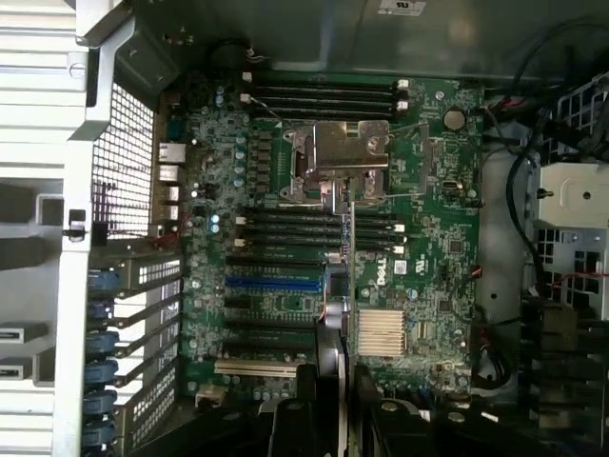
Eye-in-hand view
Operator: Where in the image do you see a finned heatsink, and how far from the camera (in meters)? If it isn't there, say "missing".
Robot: (381, 333), 0.36 metres
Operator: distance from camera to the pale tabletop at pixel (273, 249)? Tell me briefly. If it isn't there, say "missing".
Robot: missing
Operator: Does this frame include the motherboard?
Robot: yes
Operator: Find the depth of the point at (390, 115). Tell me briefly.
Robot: Somewhere near 0.36 metres.
